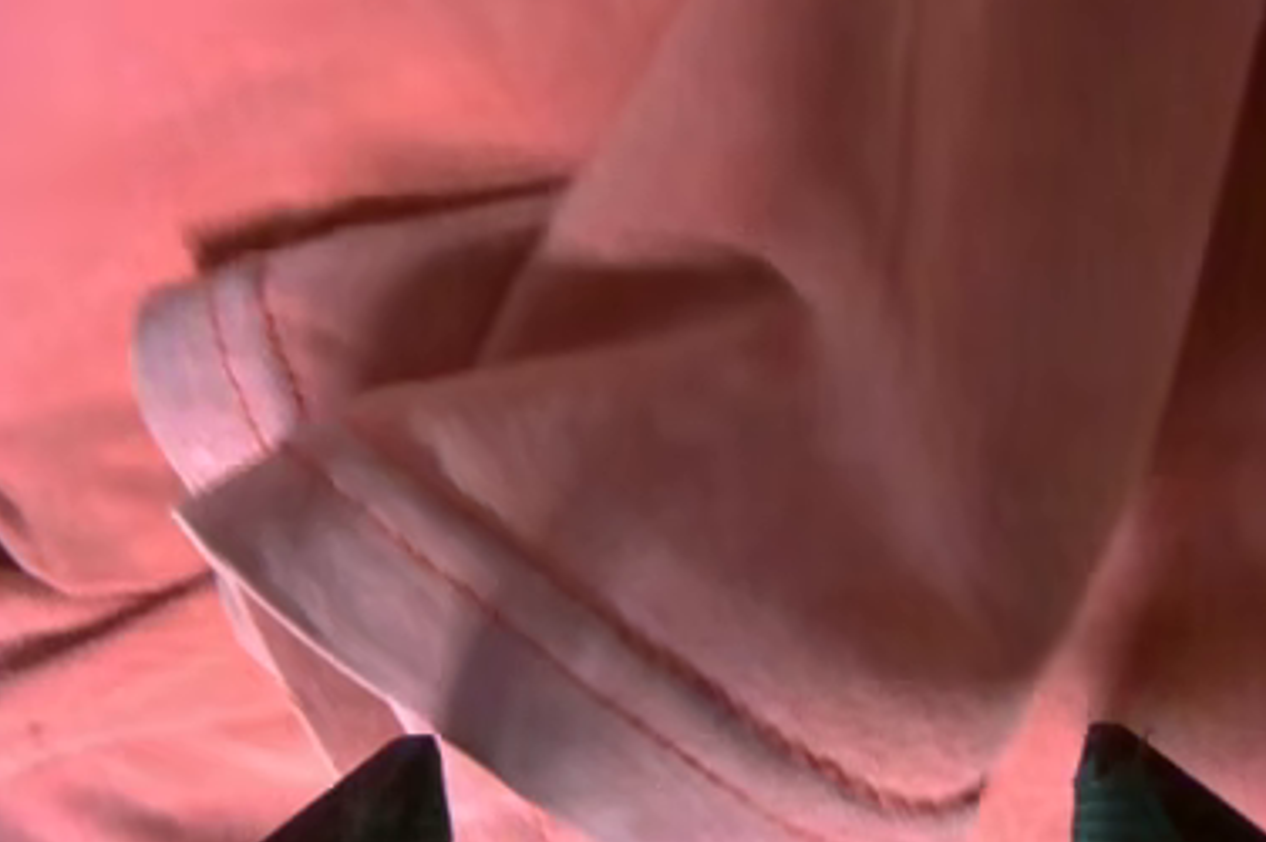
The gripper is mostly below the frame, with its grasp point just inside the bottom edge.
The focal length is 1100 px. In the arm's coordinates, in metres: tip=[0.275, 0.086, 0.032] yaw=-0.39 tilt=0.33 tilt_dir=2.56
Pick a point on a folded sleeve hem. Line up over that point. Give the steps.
Folded sleeve hem: at (597, 658)
Where the gripper would land: (753, 819)
Gap right in the image ≈ -0.015 m
Gap up in the image ≈ 0.011 m
Image right, in the arm's axes = (cos(yaw), sin(yaw)) = (cos(-0.39), sin(-0.39)) = (0.925, -0.380)
Image up, in the arm's axes = (-sin(yaw), cos(yaw)) = (0.380, 0.925)
Move = gap right * image right + gap up * image up = -0.015 * (0.925, -0.380) + 0.011 * (0.380, 0.925) = (-0.010, 0.016) m
Target = tip + move = (0.275, 0.086) + (-0.010, 0.016) = (0.265, 0.102) m
Distance to move = sqrt((-0.010)^2 + 0.016^2) = 0.019 m
Lined up to begin with (within 0.02 m)? 0.019 < 0.02, so yes
